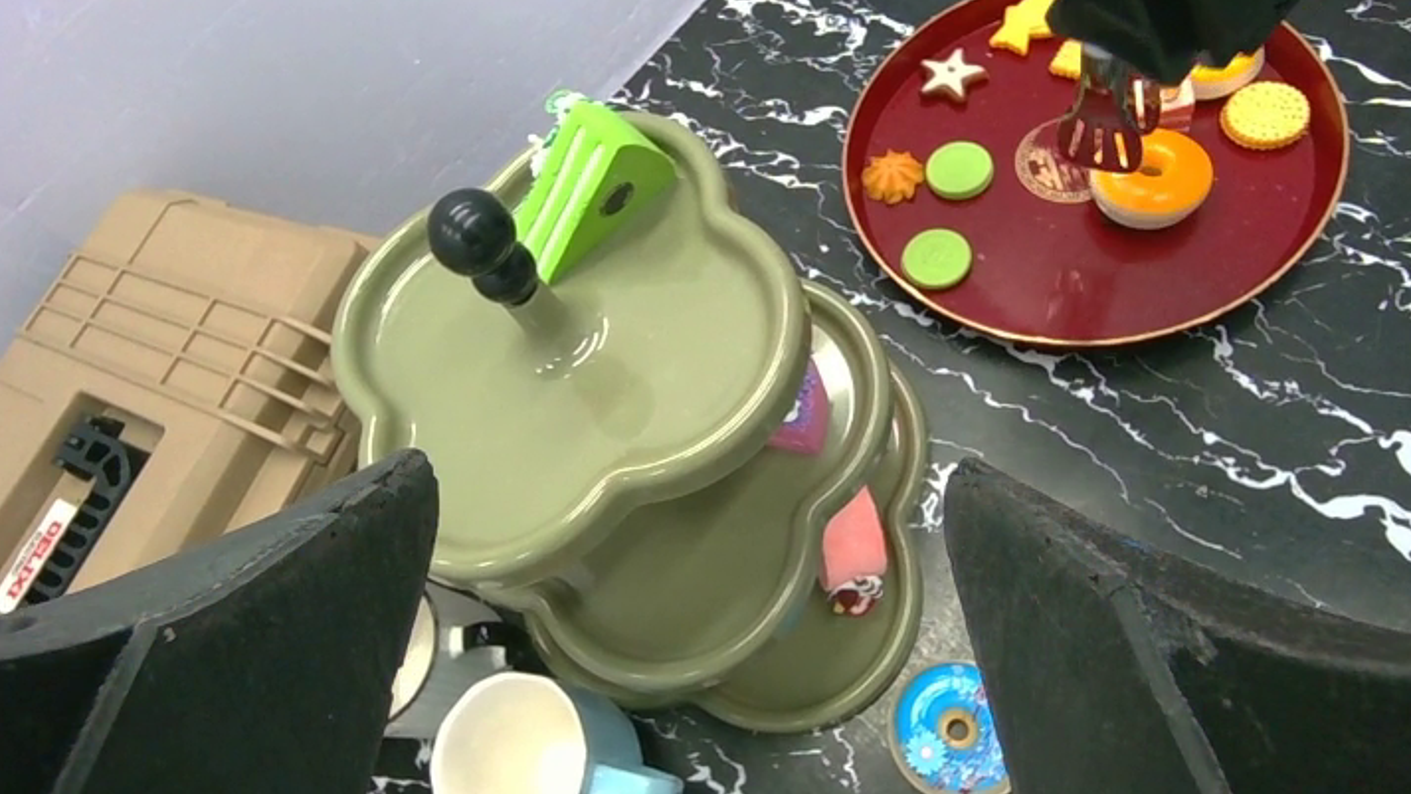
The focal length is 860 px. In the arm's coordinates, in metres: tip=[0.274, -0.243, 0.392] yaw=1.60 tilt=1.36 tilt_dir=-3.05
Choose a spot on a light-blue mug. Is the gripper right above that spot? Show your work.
Light-blue mug: pixel (539, 773)
Spot straight below the gripper: (887, 697)
Gap right in the image ~ -0.157 m
Gap up in the image ~ -0.039 m
Image right, in the arm's axes = (cos(yaw), sin(yaw)) = (cos(1.60), sin(1.60)) = (-0.029, 1.000)
Image up, in the arm's axes = (-sin(yaw), cos(yaw)) = (-1.000, -0.029)
Move = gap right * image right + gap up * image up = -0.157 * (-0.029, 1.000) + (-0.039) * (-1.000, -0.029) = (0.044, -0.156) m
New position = tip + move = (0.274, -0.243) + (0.044, -0.156) = (0.318, -0.399) m
Length of the move = sqrt(0.044**2 + (-0.156)**2) = 0.162 m
Lined up (within 0.02 m)? 0.162 >= 0.02, so no
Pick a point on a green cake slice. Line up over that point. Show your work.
Green cake slice: pixel (608, 171)
Spot straight below the gripper: (887, 697)
Gap right in the image ~ -0.062 m
Gap up in the image ~ 0.160 m
Image right, in the arm's axes = (cos(yaw), sin(yaw)) = (cos(1.60), sin(1.60)) = (-0.029, 1.000)
Image up, in the arm's axes = (-sin(yaw), cos(yaw)) = (-1.000, -0.029)
Move = gap right * image right + gap up * image up = -0.062 * (-0.029, 1.000) + 0.160 * (-1.000, -0.029) = (-0.158, -0.067) m
New position = tip + move = (0.274, -0.243) + (-0.158, -0.067) = (0.116, -0.310) m
Length of the move = sqrt((-0.158)**2 + (-0.067)**2) = 0.172 m
Lined up before moving (within 0.02 m)? 0.172 >= 0.02, so no
